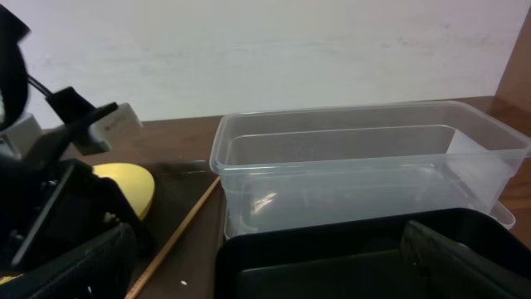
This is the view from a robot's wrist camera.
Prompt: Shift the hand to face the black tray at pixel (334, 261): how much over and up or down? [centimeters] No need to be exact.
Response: 7 right, 14 down

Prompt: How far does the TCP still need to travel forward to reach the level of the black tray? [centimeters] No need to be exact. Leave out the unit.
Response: 13

